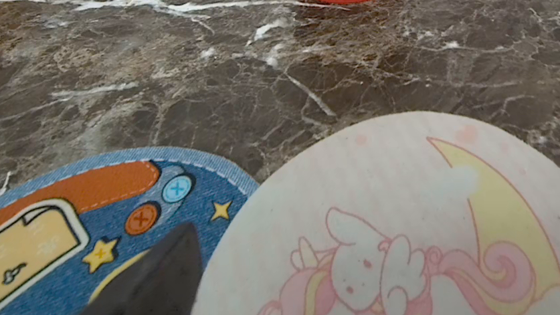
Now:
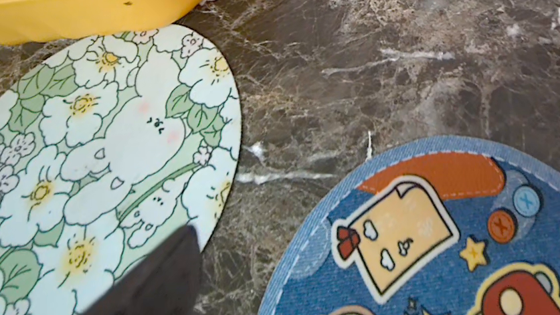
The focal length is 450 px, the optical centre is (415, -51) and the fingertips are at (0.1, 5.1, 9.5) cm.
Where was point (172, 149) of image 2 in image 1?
out of view
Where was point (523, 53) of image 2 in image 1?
[212, 69]
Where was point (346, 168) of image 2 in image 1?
out of view
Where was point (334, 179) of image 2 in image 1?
out of view
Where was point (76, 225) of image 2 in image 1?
out of view
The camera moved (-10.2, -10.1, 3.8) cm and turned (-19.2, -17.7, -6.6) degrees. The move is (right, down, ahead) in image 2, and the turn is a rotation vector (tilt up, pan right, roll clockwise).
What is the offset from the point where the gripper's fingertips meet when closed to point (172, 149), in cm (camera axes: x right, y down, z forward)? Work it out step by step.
Same point in image 1: out of view, so can't triangulate
Estimated depth ≈ 26.0 cm
Right of the camera ≈ -14.1 cm
Down from the camera ≈ 10.8 cm
Offset = (right, down, depth) − fingertips = (-14.1, 10.8, 26.0) − (0.1, 5.1, 9.5) = (-14.2, 5.7, 16.5) cm
Between the fingers? no
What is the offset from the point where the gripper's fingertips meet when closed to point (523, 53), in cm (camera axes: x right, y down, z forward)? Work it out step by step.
Same point in image 1: (212, 69)
Lens distortion: small
Corrected for the turn = (212, 69) rotated by (19.2, 17.7, 6.6) degrees = (364, -103)
Shift in x = 364 − 523 = -159 px
Pixels from centre = 364 − 415 = -51 px
Depth = (focal length × move right − pixels from centre × move ahead) / shift = (450 × (-10.2) − (-51) × 3.8) / (-159) = (-4590 − (-193.8)) / (-159) = -4396.2 / (-159) = 27.6 cm
Right of the camera ≈ 6.6 cm
Down from the camera ≈ 6.0 cm
Offset = (right, down, depth) − fingertips = (6.6, 6.0, 27.6) − (0.1, 5.1, 9.5) = (6.5, 0.9, 18.1) cm
Between the fingers? no
